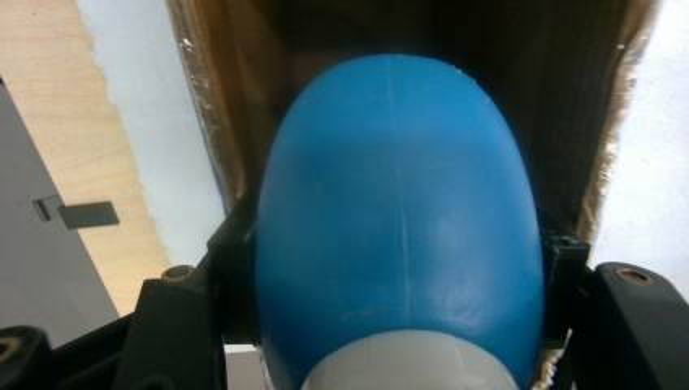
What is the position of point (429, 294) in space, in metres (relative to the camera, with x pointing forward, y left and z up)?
(0.062, -0.015, -0.017)

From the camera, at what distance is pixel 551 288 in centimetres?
7.6

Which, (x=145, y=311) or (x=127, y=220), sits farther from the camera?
(x=127, y=220)

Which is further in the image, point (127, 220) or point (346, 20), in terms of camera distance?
point (127, 220)

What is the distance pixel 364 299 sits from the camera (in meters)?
0.063

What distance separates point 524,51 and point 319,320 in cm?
11.2

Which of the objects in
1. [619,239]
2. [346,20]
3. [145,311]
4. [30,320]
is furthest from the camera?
[30,320]

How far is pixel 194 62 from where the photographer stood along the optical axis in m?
0.076

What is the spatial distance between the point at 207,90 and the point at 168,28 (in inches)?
7.36

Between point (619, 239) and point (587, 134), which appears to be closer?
point (587, 134)

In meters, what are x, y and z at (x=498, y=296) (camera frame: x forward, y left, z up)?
(0.064, -0.028, -0.019)

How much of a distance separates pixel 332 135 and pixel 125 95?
9.09 inches

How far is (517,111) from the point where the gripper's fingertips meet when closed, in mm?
65

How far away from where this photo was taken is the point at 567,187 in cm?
8.4

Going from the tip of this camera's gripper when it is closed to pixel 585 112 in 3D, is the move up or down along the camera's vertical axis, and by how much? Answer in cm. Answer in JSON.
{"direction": "up", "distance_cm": 2.9}

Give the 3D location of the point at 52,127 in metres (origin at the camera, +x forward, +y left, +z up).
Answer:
(0.264, 0.220, 0.051)

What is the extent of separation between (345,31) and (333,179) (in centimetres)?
18.7

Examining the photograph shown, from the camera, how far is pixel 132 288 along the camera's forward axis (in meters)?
0.326

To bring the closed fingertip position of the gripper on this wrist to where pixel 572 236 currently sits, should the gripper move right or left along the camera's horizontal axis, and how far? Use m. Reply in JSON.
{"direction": "right", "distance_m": 0.040}

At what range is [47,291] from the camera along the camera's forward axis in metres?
1.123

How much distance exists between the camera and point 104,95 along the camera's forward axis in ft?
0.830

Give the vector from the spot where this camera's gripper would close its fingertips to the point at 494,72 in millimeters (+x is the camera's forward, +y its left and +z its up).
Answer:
(30, -52, 58)

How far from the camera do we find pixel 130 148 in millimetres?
269

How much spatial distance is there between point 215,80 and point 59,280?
1379 mm

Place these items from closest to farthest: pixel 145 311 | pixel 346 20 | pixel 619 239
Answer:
pixel 145 311, pixel 346 20, pixel 619 239

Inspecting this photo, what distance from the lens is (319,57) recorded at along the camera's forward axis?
233 mm

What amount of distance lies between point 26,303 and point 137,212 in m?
1.252
